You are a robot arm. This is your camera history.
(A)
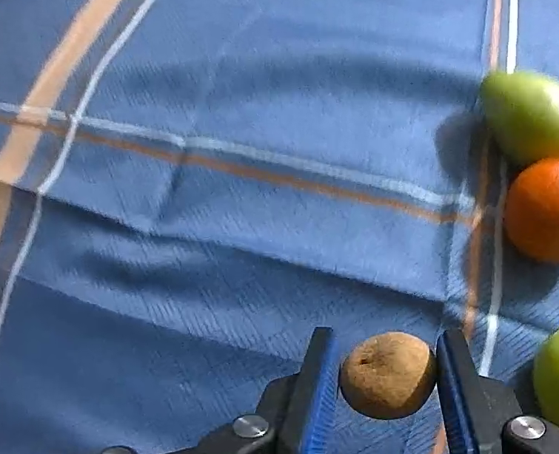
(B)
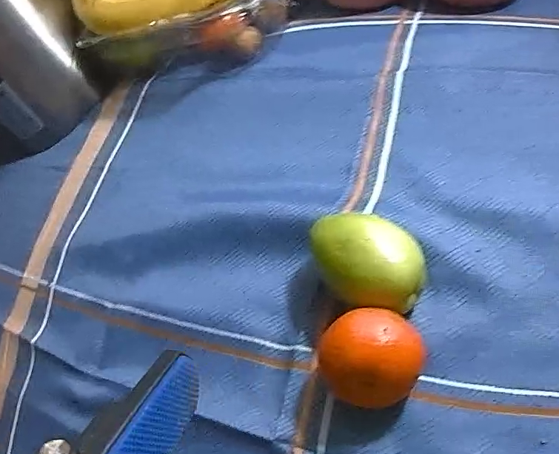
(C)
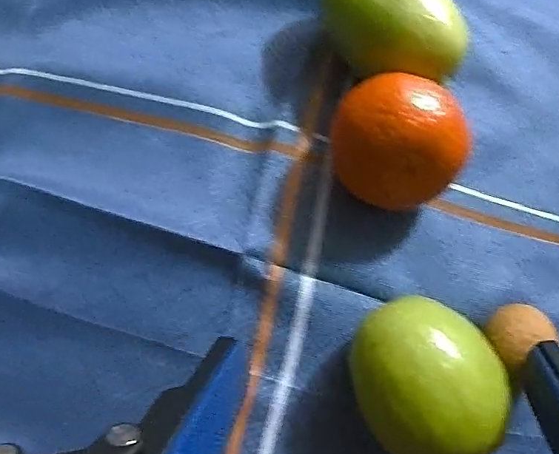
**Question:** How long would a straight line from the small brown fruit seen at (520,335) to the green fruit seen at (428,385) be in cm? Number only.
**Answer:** 3.7

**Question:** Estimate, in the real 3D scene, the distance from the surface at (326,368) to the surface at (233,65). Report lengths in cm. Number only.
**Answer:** 10.2

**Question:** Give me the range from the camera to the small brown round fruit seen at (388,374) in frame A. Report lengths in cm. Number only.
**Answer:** 10.6

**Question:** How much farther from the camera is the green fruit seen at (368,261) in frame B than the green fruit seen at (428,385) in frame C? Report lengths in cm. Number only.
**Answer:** 7.5

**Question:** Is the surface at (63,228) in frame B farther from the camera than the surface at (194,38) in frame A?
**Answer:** Yes.

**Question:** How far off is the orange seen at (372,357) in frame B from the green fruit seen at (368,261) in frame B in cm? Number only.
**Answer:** 3.8

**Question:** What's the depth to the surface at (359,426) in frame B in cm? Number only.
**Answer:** 17.0

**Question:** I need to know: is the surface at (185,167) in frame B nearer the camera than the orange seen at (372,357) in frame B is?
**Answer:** No.

